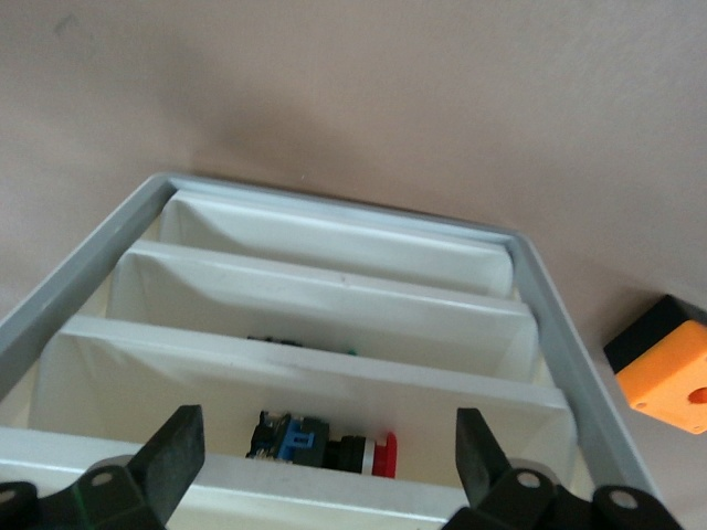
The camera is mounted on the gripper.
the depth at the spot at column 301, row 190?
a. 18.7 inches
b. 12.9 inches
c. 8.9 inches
b. 12.9 inches
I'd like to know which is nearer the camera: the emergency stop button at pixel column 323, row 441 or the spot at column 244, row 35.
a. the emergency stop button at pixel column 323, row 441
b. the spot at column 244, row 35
a. the emergency stop button at pixel column 323, row 441
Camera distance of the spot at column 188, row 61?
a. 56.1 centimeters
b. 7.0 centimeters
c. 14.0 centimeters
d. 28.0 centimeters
d. 28.0 centimeters
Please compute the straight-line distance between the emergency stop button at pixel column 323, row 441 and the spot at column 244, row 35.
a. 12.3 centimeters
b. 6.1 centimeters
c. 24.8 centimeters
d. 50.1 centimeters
c. 24.8 centimeters
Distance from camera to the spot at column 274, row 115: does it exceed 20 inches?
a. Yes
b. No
b. No
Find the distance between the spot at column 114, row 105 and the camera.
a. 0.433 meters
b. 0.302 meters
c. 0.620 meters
b. 0.302 meters
